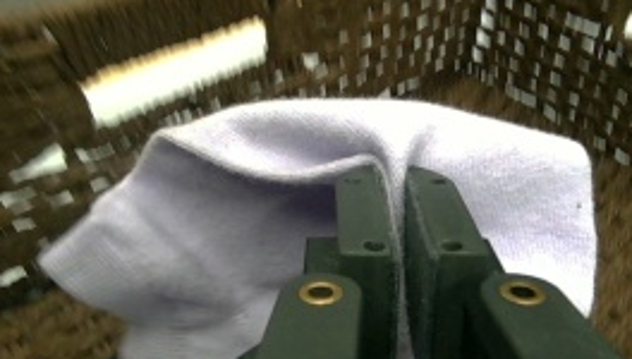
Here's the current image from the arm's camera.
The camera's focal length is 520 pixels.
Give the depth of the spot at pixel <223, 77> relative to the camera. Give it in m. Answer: 0.217 metres
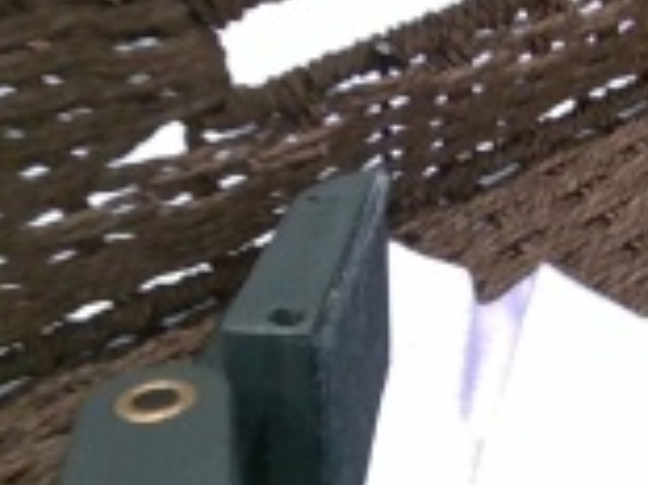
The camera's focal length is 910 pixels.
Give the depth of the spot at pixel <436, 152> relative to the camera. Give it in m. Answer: 0.259 metres
